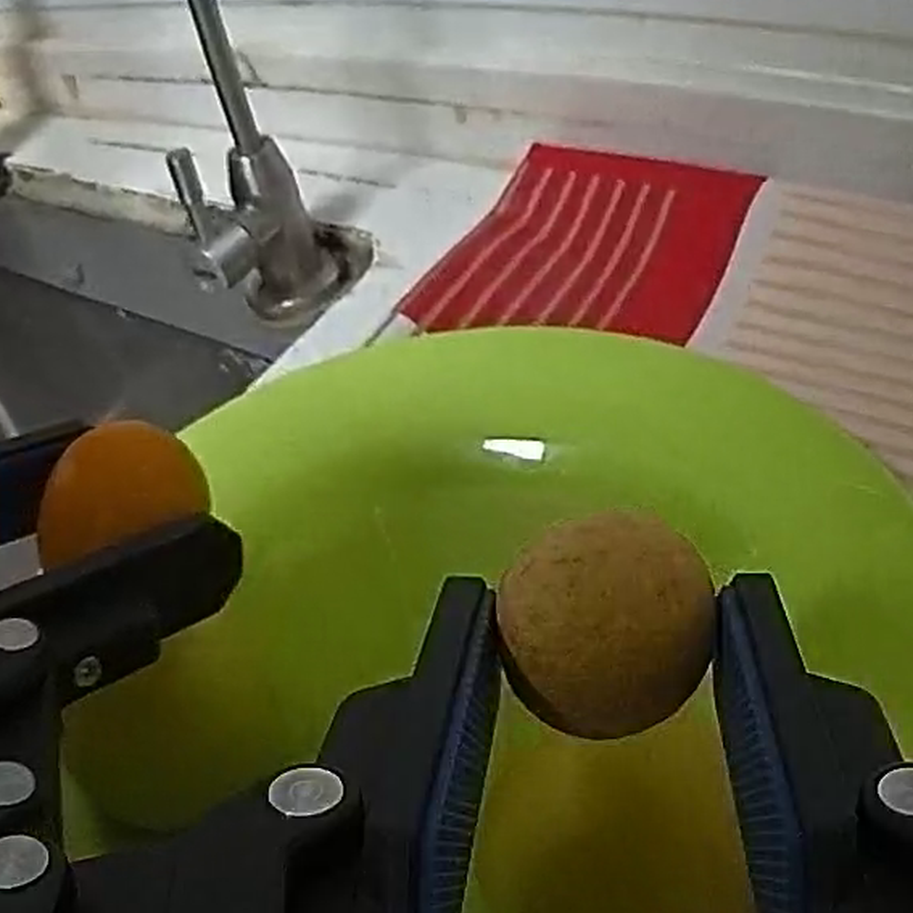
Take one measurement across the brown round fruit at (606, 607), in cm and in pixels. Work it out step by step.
Physical size ≈ 2.6 cm
Endpoints: (589, 516), (630, 736)
Size in the image = √((630 - 589)² + (736 - 516)²) = 224 px
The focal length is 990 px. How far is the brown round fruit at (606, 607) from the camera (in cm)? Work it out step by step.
Distance = focal length × physical size / size in the image = 990 × 2.6 / 224 = 11.5 cm
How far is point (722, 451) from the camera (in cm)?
23.3
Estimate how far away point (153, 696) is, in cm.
16.1
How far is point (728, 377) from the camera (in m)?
0.246
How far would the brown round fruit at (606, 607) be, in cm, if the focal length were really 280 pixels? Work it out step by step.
Distance = focal length × physical size / size in the image = 280 × 2.6 / 224 = 3.2 cm
